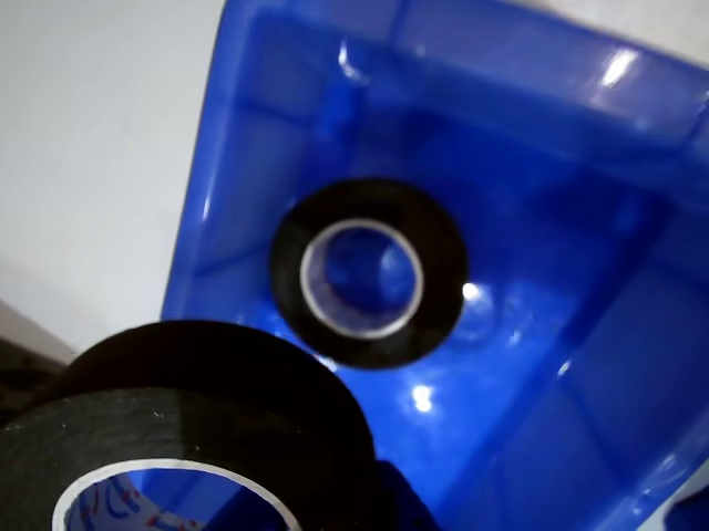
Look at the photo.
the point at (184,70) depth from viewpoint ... 15.4 centimeters
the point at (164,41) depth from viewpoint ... 15.1 centimeters
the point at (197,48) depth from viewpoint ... 14.8 centimeters
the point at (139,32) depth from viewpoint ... 15.3 centimeters
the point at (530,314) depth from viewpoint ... 14.8 centimeters
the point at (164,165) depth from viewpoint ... 17.7 centimeters
